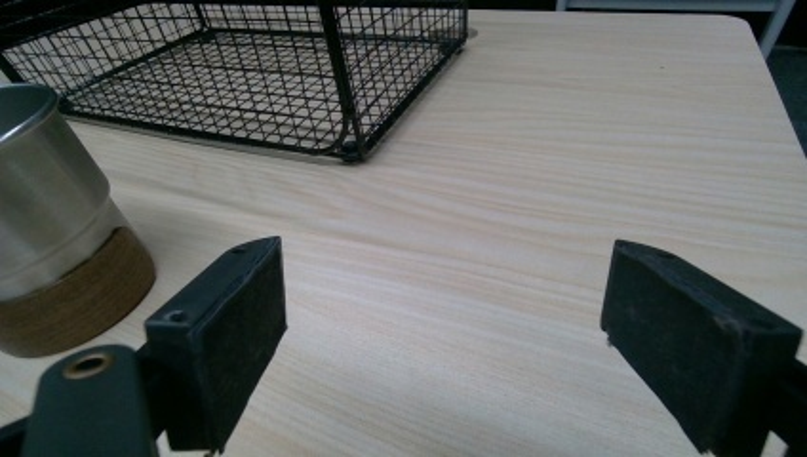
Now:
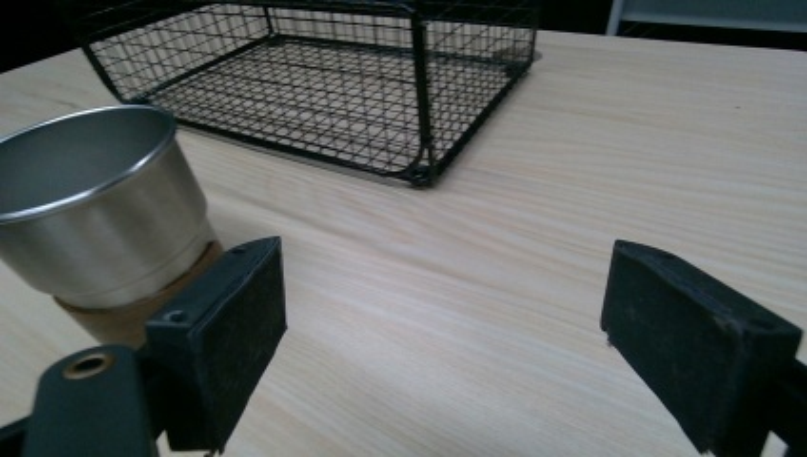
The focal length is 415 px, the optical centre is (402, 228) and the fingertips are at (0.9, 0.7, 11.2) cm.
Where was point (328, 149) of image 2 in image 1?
[256, 133]
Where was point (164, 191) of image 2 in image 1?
[45, 167]
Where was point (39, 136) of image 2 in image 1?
out of view
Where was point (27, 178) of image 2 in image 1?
out of view
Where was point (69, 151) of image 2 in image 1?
out of view
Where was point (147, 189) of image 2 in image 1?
[22, 164]
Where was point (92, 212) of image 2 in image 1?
out of view
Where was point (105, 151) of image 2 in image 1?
out of view
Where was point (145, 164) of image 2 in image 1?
[15, 134]
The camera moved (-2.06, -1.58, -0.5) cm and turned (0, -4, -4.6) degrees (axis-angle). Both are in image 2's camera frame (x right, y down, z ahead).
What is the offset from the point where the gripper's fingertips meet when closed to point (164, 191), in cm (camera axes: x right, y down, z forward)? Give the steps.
In image 1: (45, 167)
Lens distortion: small
Corrected for the turn = (45, 167) rotated by (0, 4, 4.6) degrees = (98, 145)
Parallax in x = 98 - 164 = -66 px
Pixels from centre = 98 - 402 = -304 px
Depth = (focal length * move right - pixels from centre * move ahead) / parallax = (415 * (-2.06) - (-304) * (-0.5)) / (-66) = (-854.9 - 152) / (-66) = -1006.9 / (-66) = 15.3 cm
Right of the camera = (x - centre x) * depth / focal length = (164 - 402) * 15.3 / 415 = -8.8 cm
Down from the camera = (y - centre y) * depth / focal length = (191 - 228) * 15.3 / 415 = -1.4 cm
From the fingertips = (right, down, depth) - fingertips = (-8.8, -1.4, 15.3) - (0.9, 0.7, 11.2) = (-9.7, -2.1, 4.1) cm
Between the fingers? no
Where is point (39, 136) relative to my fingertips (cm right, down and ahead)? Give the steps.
In image 1: out of view, so can't triangulate
Estimated depth ~ 17.4 cm
Right of the camera ~ -15.4 cm
Down from the camera ~ -3.9 cm
From the fingertips = (right, down, depth) - fingertips = (-15.4, -3.9, 17.4) - (0.9, 0.7, 11.2) = (-16.3, -4.6, 6.2) cm
Between the fingers? no
